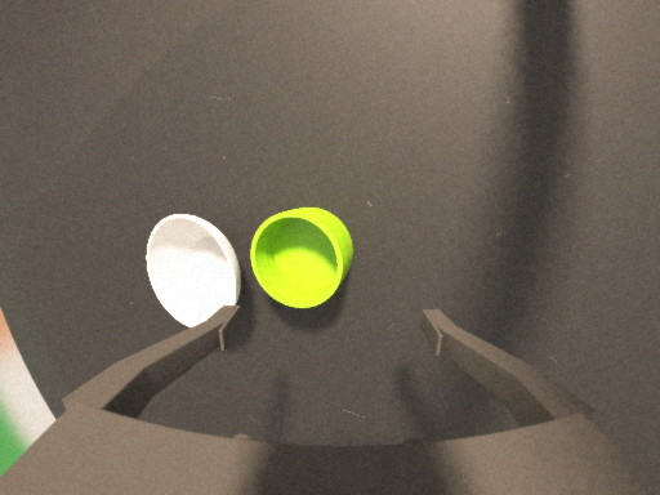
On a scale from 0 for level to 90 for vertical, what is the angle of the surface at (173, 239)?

55 degrees.

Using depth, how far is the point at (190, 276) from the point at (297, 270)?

104mm.

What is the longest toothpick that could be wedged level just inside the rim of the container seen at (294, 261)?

59mm.

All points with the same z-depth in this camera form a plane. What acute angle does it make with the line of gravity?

68 degrees.

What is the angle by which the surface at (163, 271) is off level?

63 degrees.

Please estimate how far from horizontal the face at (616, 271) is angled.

0 degrees.

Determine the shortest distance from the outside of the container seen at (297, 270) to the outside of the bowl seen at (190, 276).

12mm.

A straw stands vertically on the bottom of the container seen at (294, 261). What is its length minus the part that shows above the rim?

26mm.

